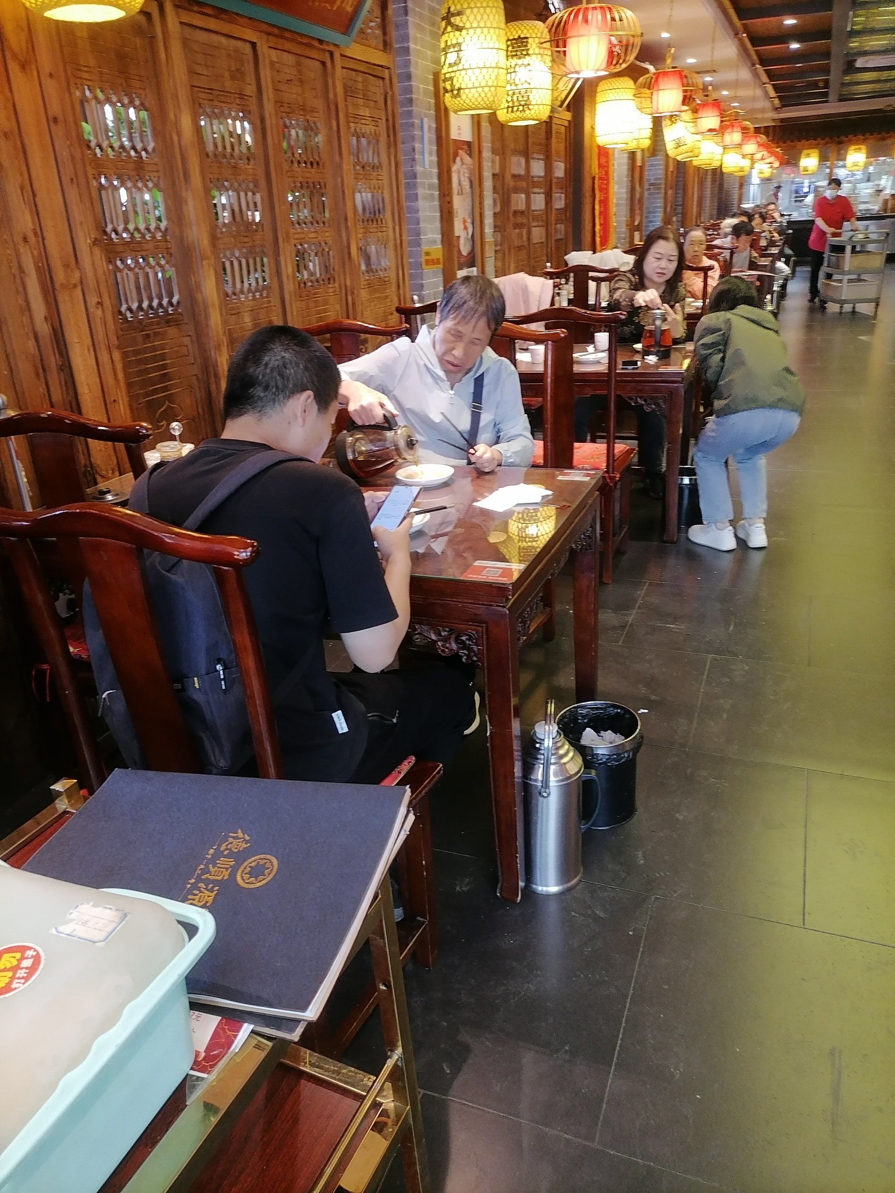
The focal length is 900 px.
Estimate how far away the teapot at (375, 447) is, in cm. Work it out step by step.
Edges: (336, 460), (412, 431)
Physical size ≈ 21.6 cm
Apparent size = √((412 - 336)² + (460 - 431)²) = 81 px
Distance = focal length · physical size / apparent size = 900 · 21.6 / 81 = 240.0 cm
